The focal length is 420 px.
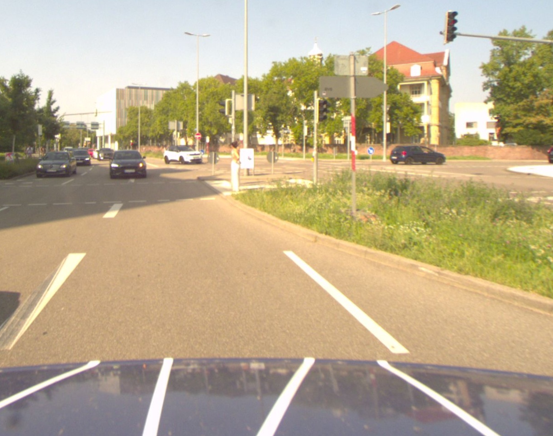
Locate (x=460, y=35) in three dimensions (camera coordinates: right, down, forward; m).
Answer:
(6.52, -6.84, 16.87)

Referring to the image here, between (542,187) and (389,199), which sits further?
(542,187)

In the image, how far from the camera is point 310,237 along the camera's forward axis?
7.45m

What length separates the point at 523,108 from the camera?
252 ft

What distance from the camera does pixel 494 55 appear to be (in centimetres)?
8136

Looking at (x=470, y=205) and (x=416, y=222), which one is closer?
(x=416, y=222)

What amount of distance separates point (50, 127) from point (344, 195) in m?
29.8

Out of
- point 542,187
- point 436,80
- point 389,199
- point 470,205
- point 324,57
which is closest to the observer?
point 470,205

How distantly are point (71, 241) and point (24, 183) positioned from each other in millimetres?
13074

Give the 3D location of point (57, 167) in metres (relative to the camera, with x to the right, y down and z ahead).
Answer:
(-11.46, -2.41, 19.72)

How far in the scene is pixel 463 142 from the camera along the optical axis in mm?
75435

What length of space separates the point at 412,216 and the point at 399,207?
1013 mm

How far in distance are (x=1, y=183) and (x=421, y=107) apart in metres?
72.9

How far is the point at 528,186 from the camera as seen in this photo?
1771 cm

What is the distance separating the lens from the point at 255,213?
30.9 ft

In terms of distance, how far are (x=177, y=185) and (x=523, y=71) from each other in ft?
272

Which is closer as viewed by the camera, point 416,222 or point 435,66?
point 416,222

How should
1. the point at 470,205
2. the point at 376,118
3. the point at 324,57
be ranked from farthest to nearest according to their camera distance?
the point at 324,57 > the point at 376,118 > the point at 470,205

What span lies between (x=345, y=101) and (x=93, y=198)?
29.5 feet

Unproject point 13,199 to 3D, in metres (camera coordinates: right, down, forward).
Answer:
(-8.58, -0.43, 12.06)

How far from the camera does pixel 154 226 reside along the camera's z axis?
847 centimetres

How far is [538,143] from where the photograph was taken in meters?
77.7

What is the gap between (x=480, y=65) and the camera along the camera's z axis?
273 feet
